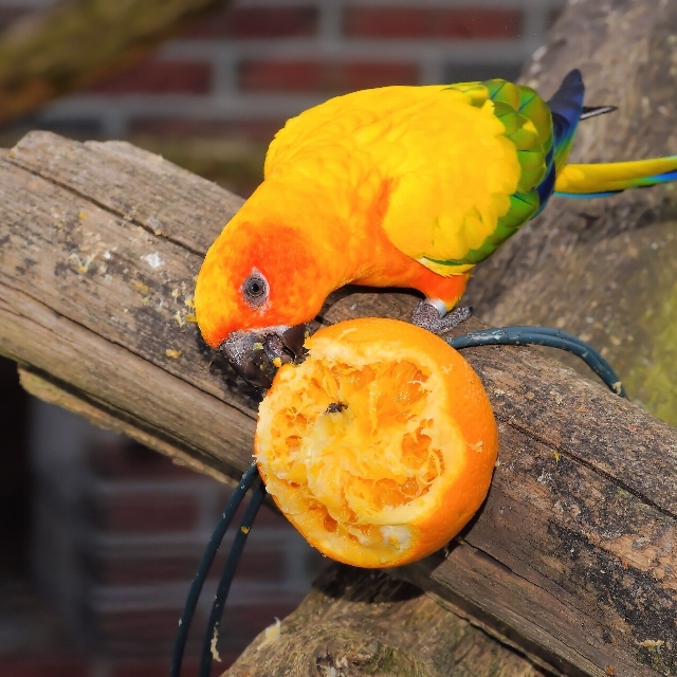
Tell me the width of the halved orange in the real world.
A) 3.5 centimeters
B) 7.3 centimeters
B

Say the depth of the halved orange.
A) 44.4 centimeters
B) 23.9 centimeters
A

